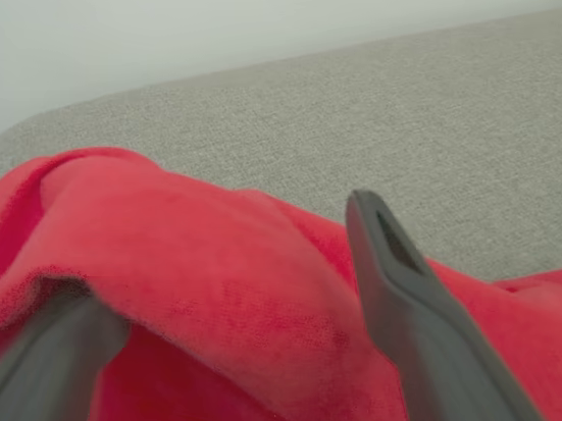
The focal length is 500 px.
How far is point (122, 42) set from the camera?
0.435 m

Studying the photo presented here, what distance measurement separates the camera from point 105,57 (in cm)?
43.9

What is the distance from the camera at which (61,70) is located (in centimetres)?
43.2

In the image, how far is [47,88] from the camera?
17.28 inches

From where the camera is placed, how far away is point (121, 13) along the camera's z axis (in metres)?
0.416
